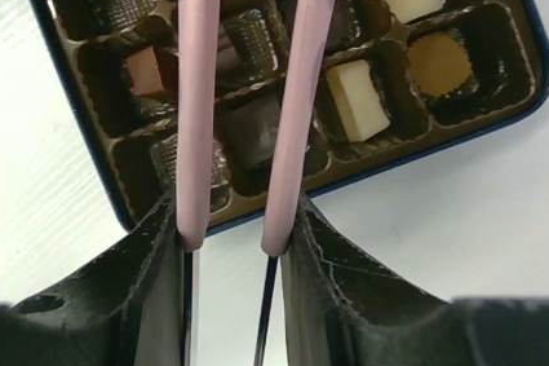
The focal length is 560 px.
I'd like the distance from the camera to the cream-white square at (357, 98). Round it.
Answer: 9 inches
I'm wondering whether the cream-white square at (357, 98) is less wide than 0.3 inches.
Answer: No
